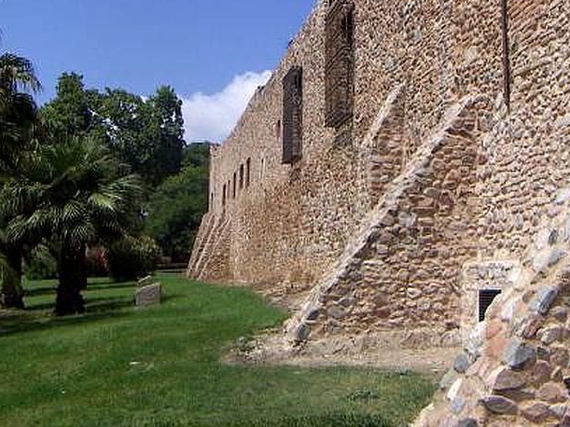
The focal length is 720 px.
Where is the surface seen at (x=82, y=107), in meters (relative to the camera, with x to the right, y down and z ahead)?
(-15.46, -8.10, 55.57)

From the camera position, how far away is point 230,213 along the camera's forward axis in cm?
3569

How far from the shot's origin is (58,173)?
18268mm

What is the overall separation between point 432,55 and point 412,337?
4.61m

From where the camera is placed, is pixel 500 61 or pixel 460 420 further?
pixel 500 61

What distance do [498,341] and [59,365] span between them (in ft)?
26.2

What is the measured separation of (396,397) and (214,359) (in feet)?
11.8

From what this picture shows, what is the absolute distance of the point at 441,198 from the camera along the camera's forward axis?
378 inches

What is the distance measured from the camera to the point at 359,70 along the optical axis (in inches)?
603

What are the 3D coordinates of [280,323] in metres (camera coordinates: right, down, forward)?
(-0.07, 1.82, 11.99)

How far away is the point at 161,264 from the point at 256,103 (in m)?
25.1

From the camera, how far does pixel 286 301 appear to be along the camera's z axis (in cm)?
1669

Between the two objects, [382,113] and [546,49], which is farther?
[382,113]

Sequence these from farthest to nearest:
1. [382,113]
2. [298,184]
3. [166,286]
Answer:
[166,286]
[298,184]
[382,113]

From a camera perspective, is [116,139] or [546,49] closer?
[546,49]

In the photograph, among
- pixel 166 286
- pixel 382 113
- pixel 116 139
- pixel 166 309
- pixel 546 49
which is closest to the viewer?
pixel 546 49

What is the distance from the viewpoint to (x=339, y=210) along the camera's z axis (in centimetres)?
1617

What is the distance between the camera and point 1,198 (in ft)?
63.1

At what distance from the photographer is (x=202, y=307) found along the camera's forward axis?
17328mm

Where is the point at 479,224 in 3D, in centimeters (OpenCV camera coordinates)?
(256, 14, 949)

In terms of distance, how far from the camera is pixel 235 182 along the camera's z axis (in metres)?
34.7

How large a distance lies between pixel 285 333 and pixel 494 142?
387 cm

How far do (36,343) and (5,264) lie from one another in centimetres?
542
